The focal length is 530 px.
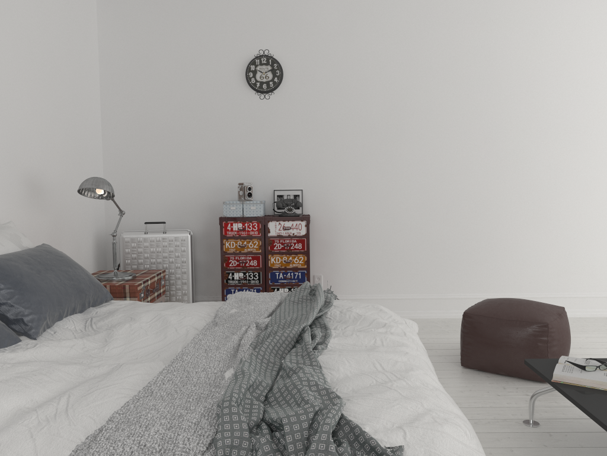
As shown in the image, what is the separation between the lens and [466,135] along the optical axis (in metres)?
4.57

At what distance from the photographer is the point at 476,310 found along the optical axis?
131 inches

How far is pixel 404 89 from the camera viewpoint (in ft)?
14.9

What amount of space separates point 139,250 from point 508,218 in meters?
3.18

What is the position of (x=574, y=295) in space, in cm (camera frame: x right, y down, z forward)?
(240, 59, 464)

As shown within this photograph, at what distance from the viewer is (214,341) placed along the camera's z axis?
2.04 meters

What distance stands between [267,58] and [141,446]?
3852mm

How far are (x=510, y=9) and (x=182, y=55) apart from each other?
2.85 metres

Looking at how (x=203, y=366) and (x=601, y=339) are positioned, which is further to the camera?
(x=601, y=339)

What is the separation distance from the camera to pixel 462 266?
4.65m

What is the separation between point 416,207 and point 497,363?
1.76 metres

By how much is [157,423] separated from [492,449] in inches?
64.8

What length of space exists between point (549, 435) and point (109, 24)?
14.6 feet

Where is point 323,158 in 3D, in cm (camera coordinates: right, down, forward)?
(18, -60, 460)

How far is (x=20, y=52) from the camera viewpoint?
3.35 m

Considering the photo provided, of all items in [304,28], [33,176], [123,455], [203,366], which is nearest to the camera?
[123,455]

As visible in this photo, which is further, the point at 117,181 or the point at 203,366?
the point at 117,181

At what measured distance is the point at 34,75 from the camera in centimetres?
351

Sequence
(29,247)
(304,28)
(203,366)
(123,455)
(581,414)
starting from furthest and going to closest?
(304,28) → (29,247) → (581,414) → (203,366) → (123,455)

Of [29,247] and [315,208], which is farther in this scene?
[315,208]

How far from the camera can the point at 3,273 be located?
2257mm

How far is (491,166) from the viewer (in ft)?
15.0

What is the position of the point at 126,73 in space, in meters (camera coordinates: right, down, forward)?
(-1.54, -1.35, 4.59)
